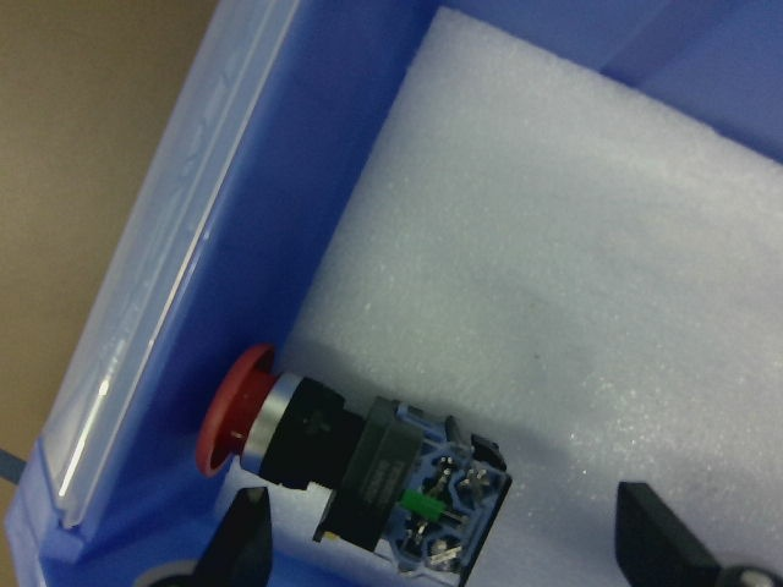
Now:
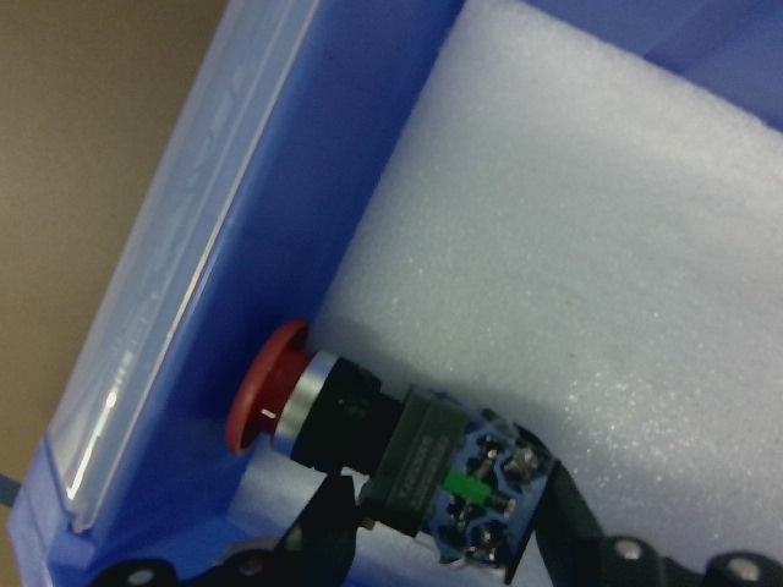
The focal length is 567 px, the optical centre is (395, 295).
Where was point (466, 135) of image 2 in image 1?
[433, 148]
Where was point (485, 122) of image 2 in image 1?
[450, 136]
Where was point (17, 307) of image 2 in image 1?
[14, 316]
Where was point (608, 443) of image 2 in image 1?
[573, 440]
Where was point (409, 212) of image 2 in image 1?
[380, 222]
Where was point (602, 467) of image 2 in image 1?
[568, 463]
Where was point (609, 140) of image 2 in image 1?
[569, 151]
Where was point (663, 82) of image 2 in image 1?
[620, 95]
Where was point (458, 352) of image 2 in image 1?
[428, 355]
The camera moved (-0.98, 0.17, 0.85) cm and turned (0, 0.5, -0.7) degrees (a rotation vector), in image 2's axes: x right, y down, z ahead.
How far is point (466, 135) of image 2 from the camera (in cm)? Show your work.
Same point in image 1: (433, 148)
Lens distortion: small
Corrected for the turn = (433, 148) rotated by (0, -0.5, 0.7) degrees = (430, 149)
Disparity in x = 430 - 466 = -36 px
Pixels from centre = 430 - 395 = 35 px
Depth = (focal length * move right - pixels from centre * move ahead) / disparity = (567 * (-0.98) - 35 * 0.85) / (-36) = (-555.66 - 29.75) / (-36) = -585.41 / (-36) = 16.3 cm
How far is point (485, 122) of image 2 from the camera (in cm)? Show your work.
Same point in image 1: (450, 136)
Lens distortion: small
Corrected for the turn = (450, 136) rotated by (0, -0.5, 0.7) degrees = (447, 137)
Disparity in x = 447 - 485 = -38 px
Pixels from centre = 447 - 395 = 52 px
Depth = (focal length * move right - pixels from centre * move ahead) / disparity = (567 * (-0.98) - 52 * 0.85) / (-38) = (-555.66 - 44.2) / (-38) = -599.86 / (-38) = 15.8 cm
